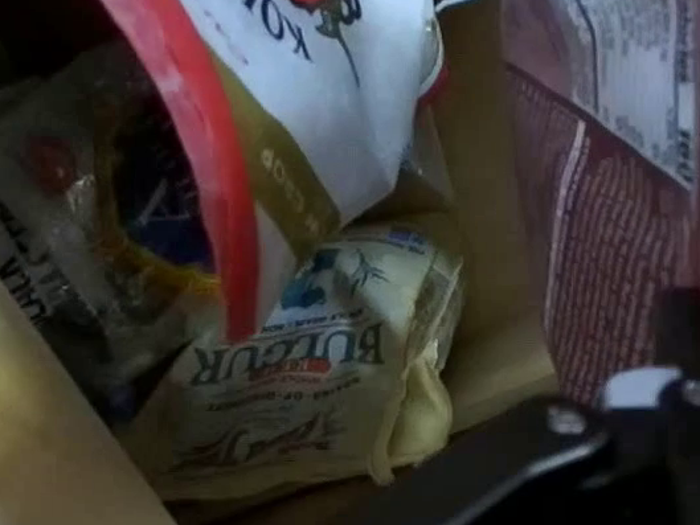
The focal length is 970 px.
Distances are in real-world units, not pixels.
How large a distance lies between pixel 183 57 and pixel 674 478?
0.141 meters

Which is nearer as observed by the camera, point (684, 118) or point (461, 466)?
point (461, 466)

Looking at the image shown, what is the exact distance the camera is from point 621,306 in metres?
0.182

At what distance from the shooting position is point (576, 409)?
0.121 meters

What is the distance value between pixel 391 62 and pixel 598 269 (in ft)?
0.593

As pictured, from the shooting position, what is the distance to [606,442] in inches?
4.64

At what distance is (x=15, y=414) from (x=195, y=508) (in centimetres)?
16.1

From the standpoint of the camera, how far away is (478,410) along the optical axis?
0.442 meters

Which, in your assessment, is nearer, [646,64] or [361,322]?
[646,64]

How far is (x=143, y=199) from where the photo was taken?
0.462 meters

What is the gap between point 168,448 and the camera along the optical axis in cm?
43.5

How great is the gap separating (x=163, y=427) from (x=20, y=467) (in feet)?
0.718

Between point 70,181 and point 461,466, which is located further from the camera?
point 70,181

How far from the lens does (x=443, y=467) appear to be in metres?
0.112

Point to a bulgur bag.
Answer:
(306, 360)

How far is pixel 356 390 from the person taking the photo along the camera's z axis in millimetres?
414

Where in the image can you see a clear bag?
(54, 200)

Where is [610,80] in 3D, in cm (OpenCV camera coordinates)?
(4.7, -3.3, 17.0)

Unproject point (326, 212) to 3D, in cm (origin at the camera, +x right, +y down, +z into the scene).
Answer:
(-0.6, -1.4, 27.5)
